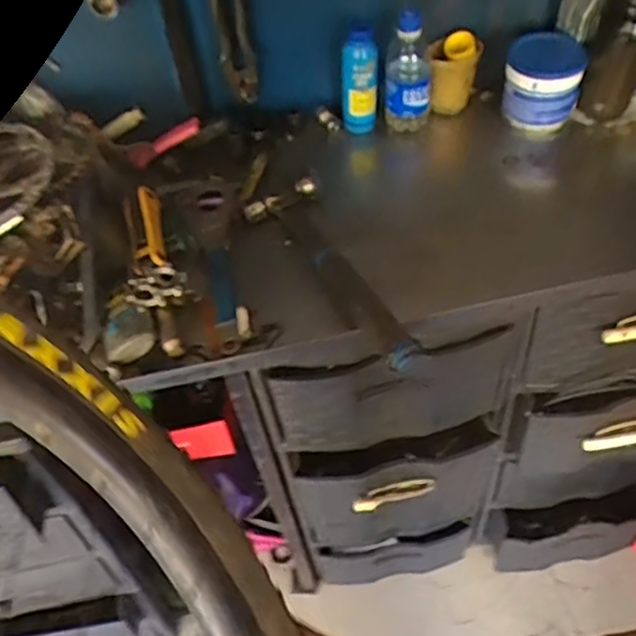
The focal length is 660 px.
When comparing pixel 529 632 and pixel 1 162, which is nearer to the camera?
pixel 1 162

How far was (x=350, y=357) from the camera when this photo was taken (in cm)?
74.3

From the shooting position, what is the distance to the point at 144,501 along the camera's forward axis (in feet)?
1.56

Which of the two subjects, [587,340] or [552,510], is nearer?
[587,340]

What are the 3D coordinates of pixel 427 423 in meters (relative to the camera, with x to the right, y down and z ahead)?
(0.154, 0.148, 0.925)

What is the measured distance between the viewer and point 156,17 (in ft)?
2.74

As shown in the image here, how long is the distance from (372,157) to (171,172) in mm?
300

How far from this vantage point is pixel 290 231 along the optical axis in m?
0.83

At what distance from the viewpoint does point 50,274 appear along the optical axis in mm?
695

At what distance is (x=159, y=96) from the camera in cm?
92.1

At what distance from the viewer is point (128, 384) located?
2.304ft

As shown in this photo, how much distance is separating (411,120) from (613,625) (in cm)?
106.6

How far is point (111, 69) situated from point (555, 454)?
851 mm

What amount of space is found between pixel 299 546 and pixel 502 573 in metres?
0.43

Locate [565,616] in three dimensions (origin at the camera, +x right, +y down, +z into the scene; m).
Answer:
(0.482, 0.583, 1.284)

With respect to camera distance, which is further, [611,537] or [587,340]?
[611,537]

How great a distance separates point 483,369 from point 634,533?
2.103 feet

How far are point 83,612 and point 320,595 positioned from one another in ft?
1.54

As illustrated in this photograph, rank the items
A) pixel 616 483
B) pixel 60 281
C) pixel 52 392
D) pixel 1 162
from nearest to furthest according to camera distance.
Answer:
pixel 52 392, pixel 60 281, pixel 1 162, pixel 616 483

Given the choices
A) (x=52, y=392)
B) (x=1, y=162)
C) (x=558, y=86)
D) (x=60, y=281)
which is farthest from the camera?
(x=558, y=86)

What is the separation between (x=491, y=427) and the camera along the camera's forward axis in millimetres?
939

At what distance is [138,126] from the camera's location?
36.80 inches

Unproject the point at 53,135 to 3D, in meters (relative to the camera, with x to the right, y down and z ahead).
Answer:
(-0.343, -0.236, 0.852)
